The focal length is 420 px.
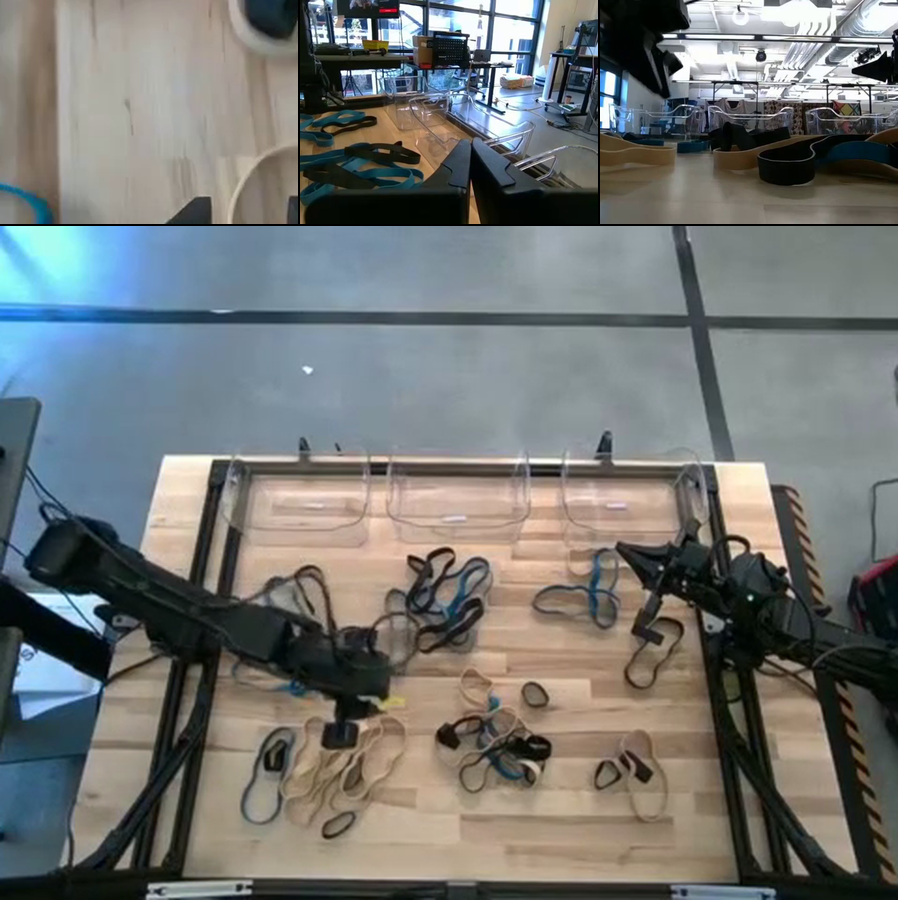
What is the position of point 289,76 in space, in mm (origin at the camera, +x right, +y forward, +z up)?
(67, 197, 17)

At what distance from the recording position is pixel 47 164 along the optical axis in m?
0.190

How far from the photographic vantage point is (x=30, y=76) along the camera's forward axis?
0.202m

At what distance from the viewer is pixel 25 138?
0.194m

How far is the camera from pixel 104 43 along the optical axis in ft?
0.675

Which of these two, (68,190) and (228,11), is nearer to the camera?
(68,190)

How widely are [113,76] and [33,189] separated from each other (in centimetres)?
6.1

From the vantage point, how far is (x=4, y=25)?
0.210 meters

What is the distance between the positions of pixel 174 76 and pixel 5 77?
0.076 m

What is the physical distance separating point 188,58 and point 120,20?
37mm

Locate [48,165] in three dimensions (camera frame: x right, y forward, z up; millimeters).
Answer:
(-42, 190, -24)

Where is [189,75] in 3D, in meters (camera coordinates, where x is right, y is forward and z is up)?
(0.019, 0.199, 0.017)

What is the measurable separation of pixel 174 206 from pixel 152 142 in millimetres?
30

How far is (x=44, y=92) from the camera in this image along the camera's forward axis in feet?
0.656

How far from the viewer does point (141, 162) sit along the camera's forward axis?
0.618 feet

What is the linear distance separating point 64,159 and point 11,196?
26mm

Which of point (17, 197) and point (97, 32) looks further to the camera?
point (97, 32)

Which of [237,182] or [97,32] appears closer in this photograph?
[237,182]

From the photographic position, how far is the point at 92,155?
0.624 feet

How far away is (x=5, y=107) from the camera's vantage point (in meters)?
0.198

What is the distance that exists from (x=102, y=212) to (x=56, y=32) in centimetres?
8.7
